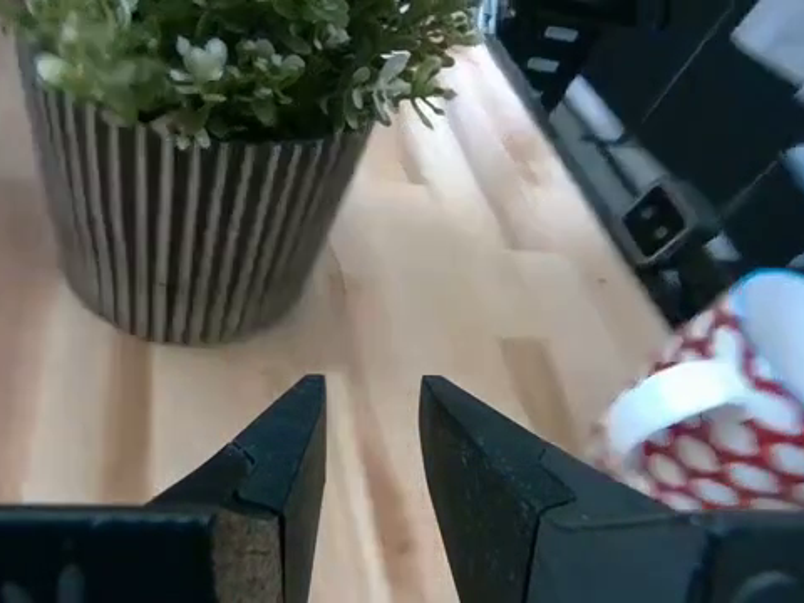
Input: What lateral offset separates the red-and-white patterned mug @ 731,434 from the gripper's fingertips (mm)? Digits only. Positive means left.
Output: -135
Input: What lateral offset separates the plant @ 253,69 from the gripper's fingertips (mm)? Digits only. Positive means left.
Output: 30
Input: 100 mm forward along the gripper axis — would that still leave it short of the plant @ 253,69? Return a boolean.
Output: false
Input: In the gripper's frame of reference, is the red-and-white patterned mug @ 731,434 up or down from the jaws' axis, and how much (mm)? Digits only. Positive means down.
Output: 55
Input: Quick check: fingertips to the red-and-white patterned mug @ 731,434, along the approach axis, how far (mm)? Digits only.
Output: 71
